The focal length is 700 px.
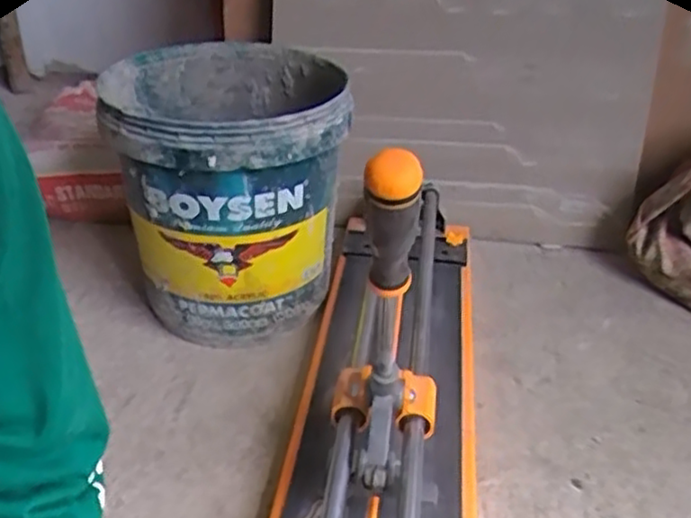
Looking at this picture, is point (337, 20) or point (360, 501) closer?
point (360, 501)

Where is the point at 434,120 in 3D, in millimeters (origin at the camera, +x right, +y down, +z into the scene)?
(141, -220, 1117)

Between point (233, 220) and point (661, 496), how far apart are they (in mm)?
552

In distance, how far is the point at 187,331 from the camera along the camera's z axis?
911 mm

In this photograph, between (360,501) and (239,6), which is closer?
(360,501)

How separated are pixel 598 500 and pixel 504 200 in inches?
20.57

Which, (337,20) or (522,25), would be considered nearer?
(522,25)

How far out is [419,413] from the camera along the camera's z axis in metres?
0.68

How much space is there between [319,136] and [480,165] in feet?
1.37

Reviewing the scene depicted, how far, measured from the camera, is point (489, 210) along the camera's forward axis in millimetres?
1153

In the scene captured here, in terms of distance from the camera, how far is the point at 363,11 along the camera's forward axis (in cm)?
107.0

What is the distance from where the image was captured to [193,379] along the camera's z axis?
870 mm

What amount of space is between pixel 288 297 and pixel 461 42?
0.45 metres

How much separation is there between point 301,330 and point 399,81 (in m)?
0.44

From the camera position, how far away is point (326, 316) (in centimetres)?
93.8

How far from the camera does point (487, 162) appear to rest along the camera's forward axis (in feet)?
3.61

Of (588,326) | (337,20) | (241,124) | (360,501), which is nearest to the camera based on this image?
(360,501)

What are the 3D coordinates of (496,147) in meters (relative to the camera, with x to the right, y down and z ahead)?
(0.231, -0.170, 1.072)

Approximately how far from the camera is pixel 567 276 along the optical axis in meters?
1.07

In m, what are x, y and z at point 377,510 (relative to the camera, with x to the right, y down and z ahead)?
(0.030, 0.235, 0.655)

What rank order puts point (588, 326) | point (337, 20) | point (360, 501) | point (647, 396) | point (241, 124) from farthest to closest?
point (337, 20)
point (588, 326)
point (647, 396)
point (241, 124)
point (360, 501)

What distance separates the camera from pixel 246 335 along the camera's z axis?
2.929ft

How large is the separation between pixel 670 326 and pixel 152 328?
0.73 metres
